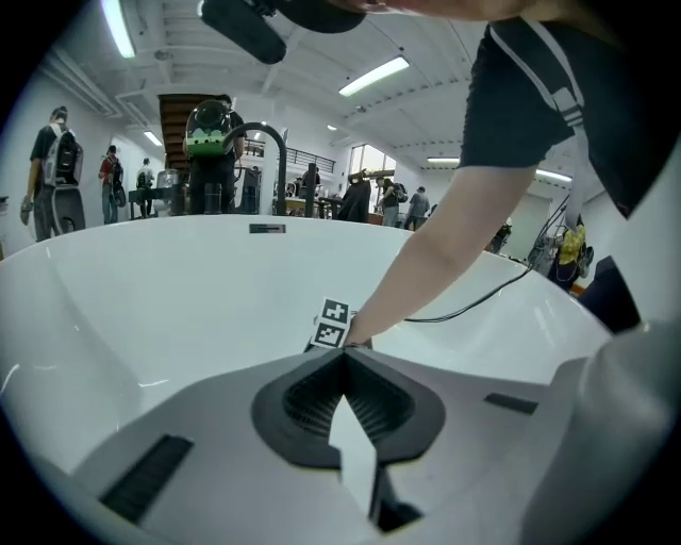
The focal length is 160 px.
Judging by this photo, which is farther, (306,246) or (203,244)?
(306,246)

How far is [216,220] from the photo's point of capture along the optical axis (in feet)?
1.126

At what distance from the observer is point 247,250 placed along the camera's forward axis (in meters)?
0.399

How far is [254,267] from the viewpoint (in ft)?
1.373

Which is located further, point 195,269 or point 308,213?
point 308,213

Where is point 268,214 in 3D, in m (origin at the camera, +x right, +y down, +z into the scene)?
(-1.300, -0.976, 2.601)

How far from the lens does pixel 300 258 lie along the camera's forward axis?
0.488 m

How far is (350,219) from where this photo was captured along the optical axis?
1.556 meters

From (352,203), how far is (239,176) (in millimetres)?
2359

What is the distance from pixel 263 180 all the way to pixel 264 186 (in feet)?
0.366

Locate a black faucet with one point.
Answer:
(282, 164)

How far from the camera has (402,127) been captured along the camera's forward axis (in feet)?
8.665

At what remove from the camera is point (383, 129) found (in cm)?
289.9

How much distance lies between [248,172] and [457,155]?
447.6 centimetres

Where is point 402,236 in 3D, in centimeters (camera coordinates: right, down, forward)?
(29.3, -16.2, 74.9)

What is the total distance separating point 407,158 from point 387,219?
113.32 inches

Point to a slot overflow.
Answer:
[266, 228]

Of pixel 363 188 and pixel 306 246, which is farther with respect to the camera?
pixel 363 188

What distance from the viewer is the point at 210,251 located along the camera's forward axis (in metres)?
0.341
